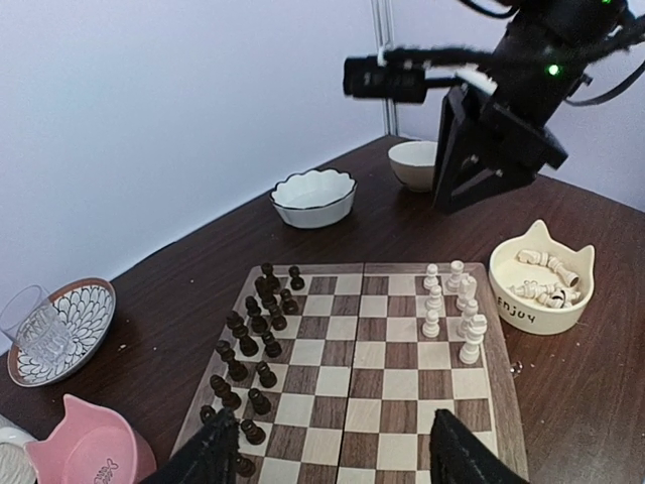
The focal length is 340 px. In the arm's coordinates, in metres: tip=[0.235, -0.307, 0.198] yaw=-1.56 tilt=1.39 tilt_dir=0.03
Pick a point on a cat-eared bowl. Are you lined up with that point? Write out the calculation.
Cat-eared bowl: pixel (529, 313)
Going straight down, the gripper lands: below the picture
Gap right in the picture ≈ 0.179 m
Gap up in the picture ≈ 0.166 m
Picture right, in the arm's axes = (cos(yaw), sin(yaw)) = (cos(-1.56), sin(-1.56)) = (0.011, -1.000)
Picture up, in the arm's axes = (-sin(yaw), cos(yaw)) = (1.000, 0.011)
Move = gap right * picture right + gap up * picture up = 0.179 * (0.011, -1.000) + 0.166 * (1.000, 0.011) = (0.168, -0.177) m
Goal = tip + move = (0.235, -0.307) + (0.168, -0.177) = (0.403, -0.484) m
Length of the move = sqrt(0.168^2 + (-0.177)^2) = 0.244 m
Lined up (within 0.02 m)? 0.244 >= 0.02, so no
